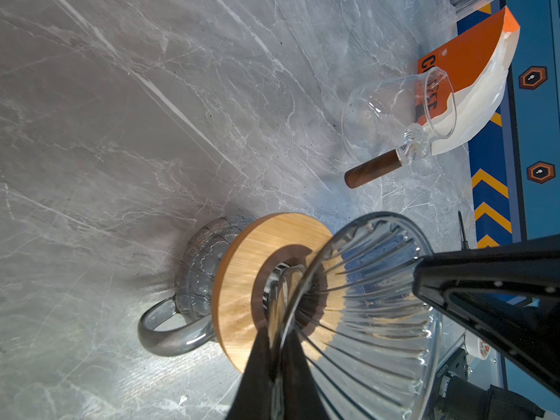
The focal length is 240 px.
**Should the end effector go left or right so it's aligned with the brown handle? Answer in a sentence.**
The answer is right.

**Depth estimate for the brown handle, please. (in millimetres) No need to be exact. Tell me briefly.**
About 273 mm from the camera.

